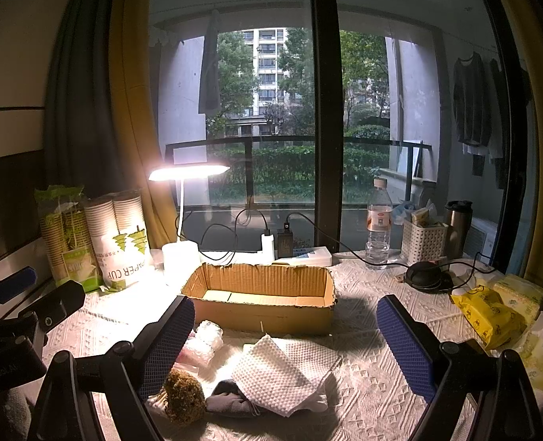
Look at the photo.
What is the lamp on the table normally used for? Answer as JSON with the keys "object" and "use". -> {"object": "lamp", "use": "giving light to a work area"}
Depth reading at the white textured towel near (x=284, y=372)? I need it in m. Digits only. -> 0.250
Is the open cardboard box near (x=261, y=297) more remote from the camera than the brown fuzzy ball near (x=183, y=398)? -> Yes
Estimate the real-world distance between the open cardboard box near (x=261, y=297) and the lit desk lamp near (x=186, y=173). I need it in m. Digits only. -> 0.284
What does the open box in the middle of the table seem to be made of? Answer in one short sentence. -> It seems to be made of cardboard.
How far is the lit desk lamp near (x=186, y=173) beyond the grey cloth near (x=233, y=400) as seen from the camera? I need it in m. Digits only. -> 0.198
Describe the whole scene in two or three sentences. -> A table covered with a pale, wrinkled cloth stands in front of a large window, with an open box, several cloths, a lit lamp, packs of cups, a bottle and other small items on it. Black gripper arms reach in from the sides of the view. Outside the window there are green trees, a railing and a tall building.
